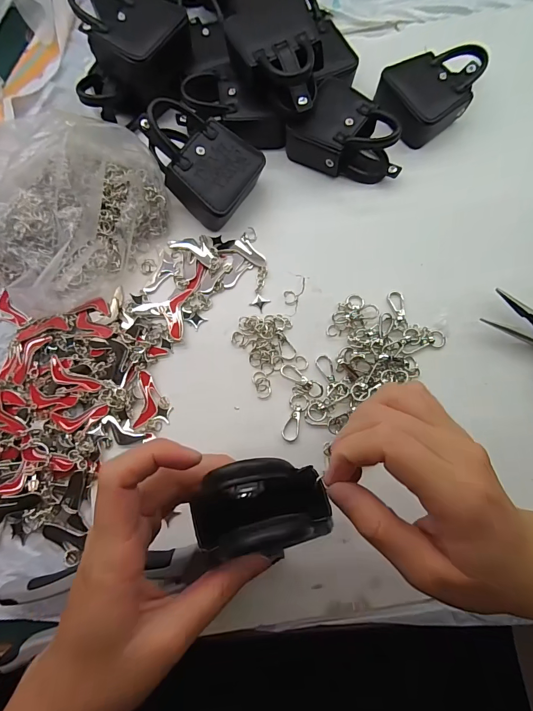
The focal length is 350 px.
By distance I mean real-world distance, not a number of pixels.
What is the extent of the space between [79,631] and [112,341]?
0.671 feet

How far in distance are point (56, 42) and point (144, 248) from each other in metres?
0.28

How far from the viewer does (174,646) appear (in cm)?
16.0

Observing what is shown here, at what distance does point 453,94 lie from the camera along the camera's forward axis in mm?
337

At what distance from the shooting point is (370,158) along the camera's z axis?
0.36 m

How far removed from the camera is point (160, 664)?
157mm

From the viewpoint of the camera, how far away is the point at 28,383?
11.73 inches

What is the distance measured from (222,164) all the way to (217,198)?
0.105 ft

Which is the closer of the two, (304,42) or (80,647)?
(80,647)

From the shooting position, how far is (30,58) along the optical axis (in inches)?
15.28

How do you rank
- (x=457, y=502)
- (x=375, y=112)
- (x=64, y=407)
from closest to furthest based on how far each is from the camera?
(x=457, y=502) → (x=64, y=407) → (x=375, y=112)

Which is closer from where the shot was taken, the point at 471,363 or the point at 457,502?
the point at 457,502

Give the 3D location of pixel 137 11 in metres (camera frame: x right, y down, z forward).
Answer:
(-0.117, -0.312, 0.322)

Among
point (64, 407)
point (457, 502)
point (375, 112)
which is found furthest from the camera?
point (375, 112)

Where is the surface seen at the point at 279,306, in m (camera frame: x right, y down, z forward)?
(0.012, -0.044, 0.318)

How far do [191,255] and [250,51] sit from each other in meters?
0.18

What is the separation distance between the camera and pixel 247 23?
31.6 centimetres

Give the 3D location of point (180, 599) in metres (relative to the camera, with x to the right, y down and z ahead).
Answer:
(-0.041, 0.117, 0.170)

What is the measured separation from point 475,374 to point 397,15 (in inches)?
16.11

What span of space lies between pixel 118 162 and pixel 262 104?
0.15 metres

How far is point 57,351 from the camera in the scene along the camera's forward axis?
0.30 meters

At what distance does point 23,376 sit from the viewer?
0.980ft

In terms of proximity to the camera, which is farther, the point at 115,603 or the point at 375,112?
the point at 375,112
